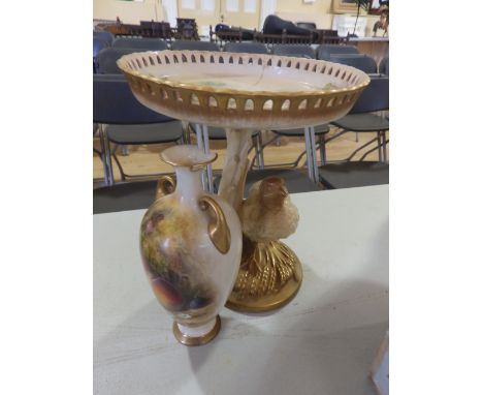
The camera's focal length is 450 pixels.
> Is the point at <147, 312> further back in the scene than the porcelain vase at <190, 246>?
Yep.
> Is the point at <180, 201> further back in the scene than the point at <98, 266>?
Nope.
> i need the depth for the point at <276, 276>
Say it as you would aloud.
Fifty-two centimetres.
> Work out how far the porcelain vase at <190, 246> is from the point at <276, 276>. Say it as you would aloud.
Sixteen centimetres.
